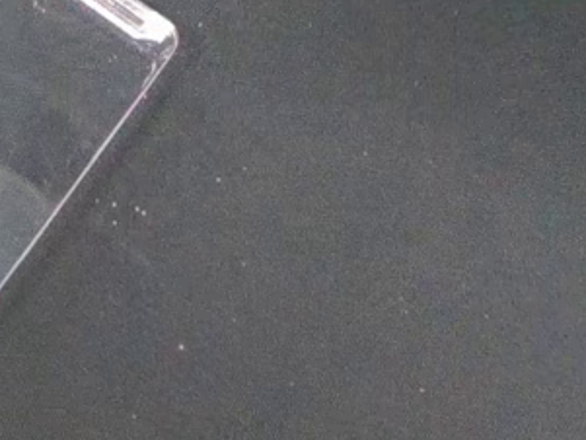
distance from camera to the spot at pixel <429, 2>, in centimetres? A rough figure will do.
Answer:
Somewhere near 34 cm.
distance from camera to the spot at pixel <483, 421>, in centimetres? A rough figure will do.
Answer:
Somewhere near 31 cm.
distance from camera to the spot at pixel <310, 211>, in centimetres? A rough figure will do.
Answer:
Somewhere near 31 cm.
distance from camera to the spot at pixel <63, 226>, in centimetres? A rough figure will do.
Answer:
Somewhere near 30 cm.
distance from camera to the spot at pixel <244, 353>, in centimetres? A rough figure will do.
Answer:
Somewhere near 30 cm.
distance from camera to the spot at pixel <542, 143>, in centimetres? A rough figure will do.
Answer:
Somewhere near 34 cm.
